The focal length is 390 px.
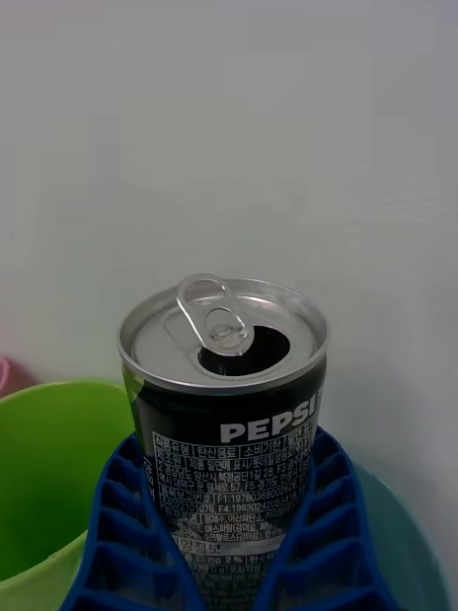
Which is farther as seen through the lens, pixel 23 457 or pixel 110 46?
pixel 23 457

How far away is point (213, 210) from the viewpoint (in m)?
0.208

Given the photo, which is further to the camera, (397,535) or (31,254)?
(31,254)

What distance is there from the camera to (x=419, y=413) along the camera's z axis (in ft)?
0.672

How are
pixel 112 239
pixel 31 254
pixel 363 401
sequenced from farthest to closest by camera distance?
pixel 31 254, pixel 112 239, pixel 363 401

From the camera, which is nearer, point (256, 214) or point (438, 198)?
point (438, 198)

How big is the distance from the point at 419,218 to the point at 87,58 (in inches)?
7.22

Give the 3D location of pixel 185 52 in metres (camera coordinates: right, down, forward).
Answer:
(-0.020, -0.117, 0.178)

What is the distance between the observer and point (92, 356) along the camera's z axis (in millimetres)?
323

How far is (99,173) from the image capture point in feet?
0.756

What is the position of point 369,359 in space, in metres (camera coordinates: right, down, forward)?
(0.074, 0.029, 0.205)

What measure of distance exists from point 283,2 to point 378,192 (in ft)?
0.278

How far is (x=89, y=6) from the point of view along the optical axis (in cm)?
18.7

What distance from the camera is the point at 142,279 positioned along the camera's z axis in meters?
0.254

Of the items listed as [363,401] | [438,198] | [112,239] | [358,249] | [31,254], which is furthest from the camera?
[31,254]

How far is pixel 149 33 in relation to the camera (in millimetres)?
181

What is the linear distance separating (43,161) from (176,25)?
12.3 centimetres

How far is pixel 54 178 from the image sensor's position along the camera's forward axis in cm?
24.8

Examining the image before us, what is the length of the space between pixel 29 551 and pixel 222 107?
37.2 centimetres

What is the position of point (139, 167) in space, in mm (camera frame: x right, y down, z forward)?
(-50, -77, 216)

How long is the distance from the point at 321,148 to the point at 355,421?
0.500 ft

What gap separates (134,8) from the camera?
17.9 cm

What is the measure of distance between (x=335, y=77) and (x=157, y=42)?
0.284 ft
